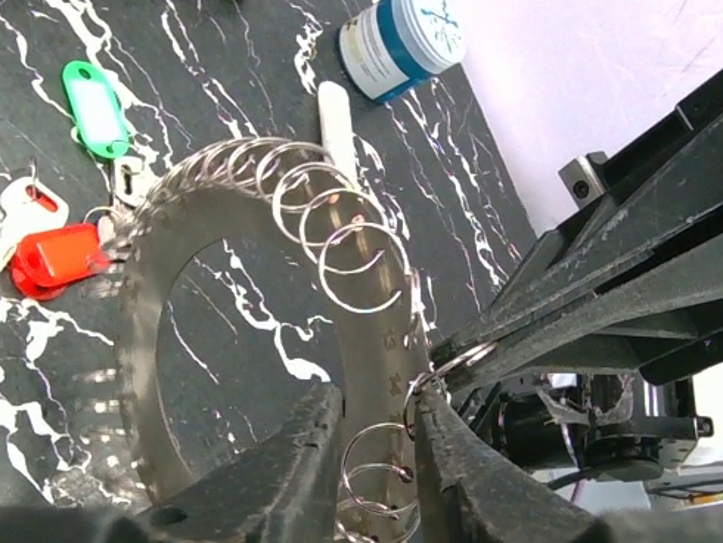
**Question:** Say how far the blue-white lidded jar @ (406,39) is from the white tube @ (340,111). Round it.
**Answer:** around 0.07 metres

**Question:** Check whether the width of the red-headed key @ (58,258) is under 0.04 metres.
**Answer:** yep

**Question:** The red-headed key @ (58,258) is how far from the green-headed key @ (96,106)? Round it.
**Answer:** around 0.08 metres

**Question:** If you measured the red-headed key @ (58,258) with a tape, what would you get along its longest side? Round it.
**Answer:** around 0.04 metres

**Question:** I want to know how far the white tube @ (340,111) is from the camera. Round it.
**Answer:** around 0.43 metres

